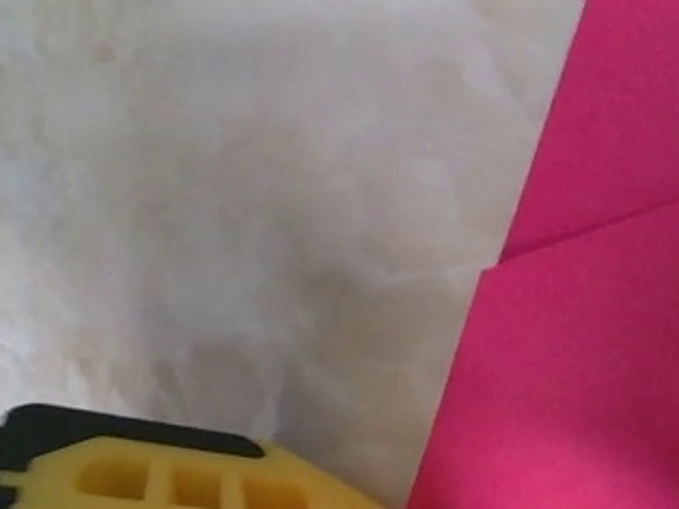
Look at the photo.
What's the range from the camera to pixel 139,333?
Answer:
Roughly 18.8 centimetres.
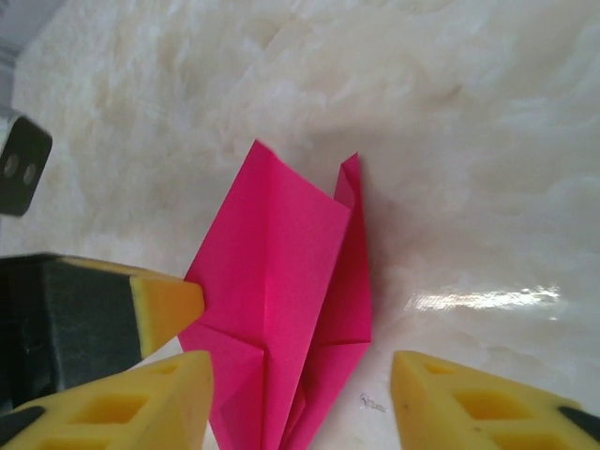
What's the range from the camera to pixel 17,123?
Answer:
Roughly 13.8 centimetres.
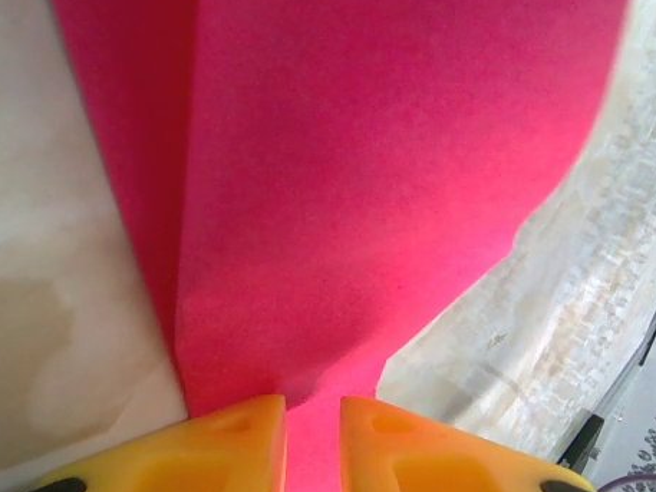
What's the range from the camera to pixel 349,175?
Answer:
Roughly 8.5 centimetres.
